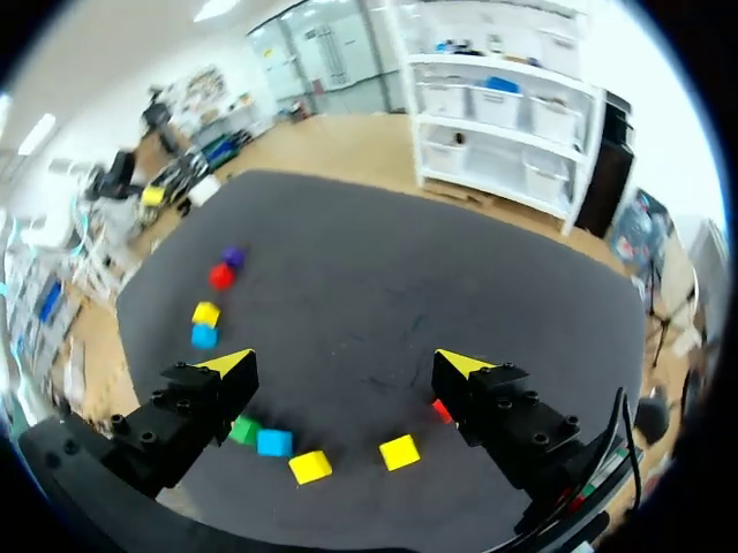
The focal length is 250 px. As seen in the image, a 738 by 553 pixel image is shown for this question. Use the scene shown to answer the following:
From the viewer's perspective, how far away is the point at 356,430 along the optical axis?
23.1cm

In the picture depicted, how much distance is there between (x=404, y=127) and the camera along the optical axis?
2.533 m

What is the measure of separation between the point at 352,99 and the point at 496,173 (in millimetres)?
2769

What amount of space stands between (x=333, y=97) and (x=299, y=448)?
4181 mm

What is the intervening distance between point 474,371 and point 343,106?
13.501ft

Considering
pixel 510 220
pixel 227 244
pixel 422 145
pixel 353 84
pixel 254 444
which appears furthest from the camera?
pixel 353 84

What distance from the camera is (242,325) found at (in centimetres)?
35.5

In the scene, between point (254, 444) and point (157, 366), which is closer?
point (254, 444)

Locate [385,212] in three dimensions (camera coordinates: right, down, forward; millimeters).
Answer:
(61, -107, 452)

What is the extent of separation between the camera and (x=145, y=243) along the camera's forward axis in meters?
2.446

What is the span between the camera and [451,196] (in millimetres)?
1565

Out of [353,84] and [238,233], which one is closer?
[238,233]

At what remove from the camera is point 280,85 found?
11.027 feet

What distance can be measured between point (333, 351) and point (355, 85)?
3777 mm

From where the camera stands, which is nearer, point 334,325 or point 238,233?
point 334,325

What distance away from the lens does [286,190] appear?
59.7 centimetres

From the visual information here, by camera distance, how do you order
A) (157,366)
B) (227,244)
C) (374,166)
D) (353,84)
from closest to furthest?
(157,366) < (227,244) < (374,166) < (353,84)

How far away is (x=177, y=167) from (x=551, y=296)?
10.599 ft

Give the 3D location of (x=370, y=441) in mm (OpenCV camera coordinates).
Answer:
(19, 191, 219)

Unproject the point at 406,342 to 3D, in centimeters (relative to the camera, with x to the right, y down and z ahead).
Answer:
(6.5, 9.2, 28.8)

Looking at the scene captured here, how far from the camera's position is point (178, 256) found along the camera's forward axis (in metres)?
0.538

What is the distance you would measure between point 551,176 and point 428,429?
1.490 m

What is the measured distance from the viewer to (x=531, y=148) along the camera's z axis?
1140mm
